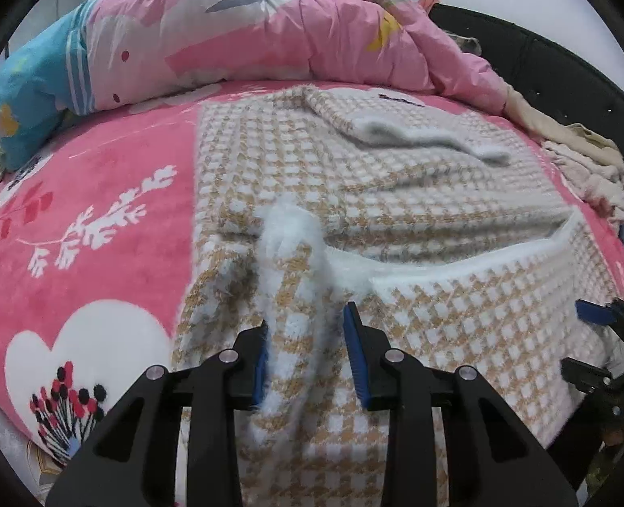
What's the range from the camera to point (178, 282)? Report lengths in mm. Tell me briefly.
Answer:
Point (178, 282) has a depth from the camera of 132 mm.
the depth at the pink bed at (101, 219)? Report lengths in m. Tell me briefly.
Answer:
The pink bed at (101, 219) sits 0.153 m from the camera.
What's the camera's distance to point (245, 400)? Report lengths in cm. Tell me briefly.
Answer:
From where the picture was taken, point (245, 400) is about 6.4 cm away.
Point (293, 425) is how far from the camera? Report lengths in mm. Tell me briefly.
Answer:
In camera coordinates, point (293, 425) has a depth of 76 mm.
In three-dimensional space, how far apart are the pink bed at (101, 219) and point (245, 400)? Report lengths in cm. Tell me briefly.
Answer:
Straight-line distance, the pink bed at (101, 219) to point (245, 400): 19.8 cm.
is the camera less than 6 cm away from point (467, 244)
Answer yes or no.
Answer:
no
